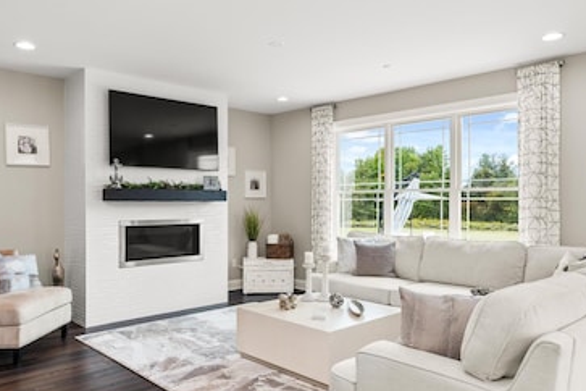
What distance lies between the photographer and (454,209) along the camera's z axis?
552 cm

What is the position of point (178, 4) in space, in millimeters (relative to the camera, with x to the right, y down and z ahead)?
(-824, -1359, 3329)

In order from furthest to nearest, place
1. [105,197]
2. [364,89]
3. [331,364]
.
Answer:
[364,89] > [105,197] > [331,364]

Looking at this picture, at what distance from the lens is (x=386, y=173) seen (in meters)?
6.22

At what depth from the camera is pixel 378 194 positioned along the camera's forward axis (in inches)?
249

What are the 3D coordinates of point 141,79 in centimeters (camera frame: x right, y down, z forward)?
(-173, -130, 525)

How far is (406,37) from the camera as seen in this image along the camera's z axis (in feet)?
13.4

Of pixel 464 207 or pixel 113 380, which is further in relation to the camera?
pixel 464 207

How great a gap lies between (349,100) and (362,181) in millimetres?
1135

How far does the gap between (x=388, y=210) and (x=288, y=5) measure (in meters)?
3.44

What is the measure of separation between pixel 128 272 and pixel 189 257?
0.80 meters

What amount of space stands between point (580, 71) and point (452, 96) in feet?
4.13

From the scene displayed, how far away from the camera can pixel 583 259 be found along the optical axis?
400 centimetres

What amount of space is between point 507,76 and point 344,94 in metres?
1.95

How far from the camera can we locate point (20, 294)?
3991 millimetres

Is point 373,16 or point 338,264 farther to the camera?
point 338,264

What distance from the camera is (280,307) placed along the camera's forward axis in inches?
152

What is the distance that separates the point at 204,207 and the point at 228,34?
2.48 m

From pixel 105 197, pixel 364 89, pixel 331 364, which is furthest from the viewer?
pixel 364 89

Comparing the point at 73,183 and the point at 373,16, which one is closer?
the point at 373,16

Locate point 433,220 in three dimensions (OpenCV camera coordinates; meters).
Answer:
(1.69, 0.31, 5.71)

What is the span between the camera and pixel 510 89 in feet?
16.6

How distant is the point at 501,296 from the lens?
190 centimetres
